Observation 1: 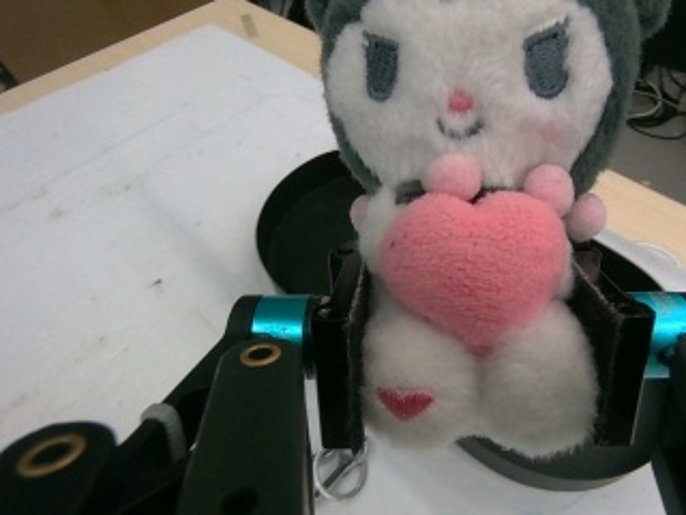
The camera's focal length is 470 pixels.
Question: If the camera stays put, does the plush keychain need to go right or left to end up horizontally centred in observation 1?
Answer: left

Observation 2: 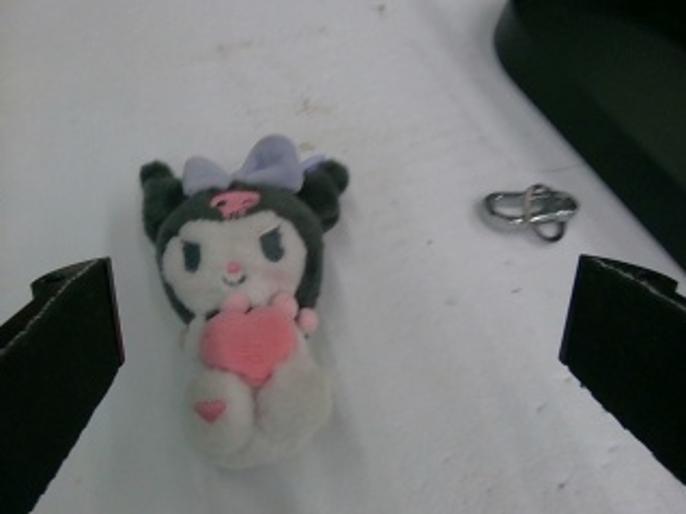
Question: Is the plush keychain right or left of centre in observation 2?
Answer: left

